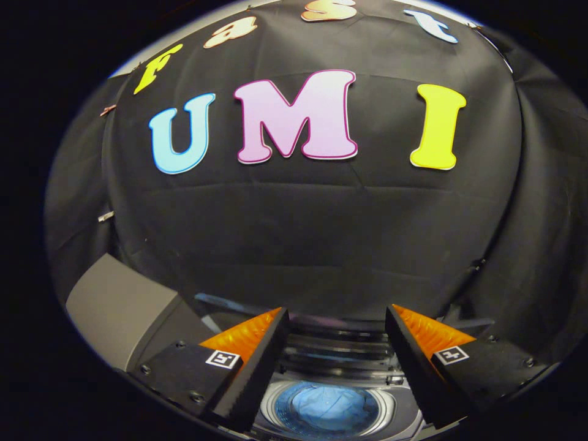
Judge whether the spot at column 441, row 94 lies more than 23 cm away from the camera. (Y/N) Y
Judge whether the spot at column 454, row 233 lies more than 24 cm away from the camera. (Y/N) Y
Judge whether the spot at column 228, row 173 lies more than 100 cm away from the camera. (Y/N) N
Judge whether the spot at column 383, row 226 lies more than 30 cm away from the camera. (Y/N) Y
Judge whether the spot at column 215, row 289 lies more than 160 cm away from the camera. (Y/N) N
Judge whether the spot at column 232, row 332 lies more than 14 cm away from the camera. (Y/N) N
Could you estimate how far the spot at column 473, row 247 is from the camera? 53.8 cm
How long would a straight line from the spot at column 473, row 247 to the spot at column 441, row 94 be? 68.4 cm
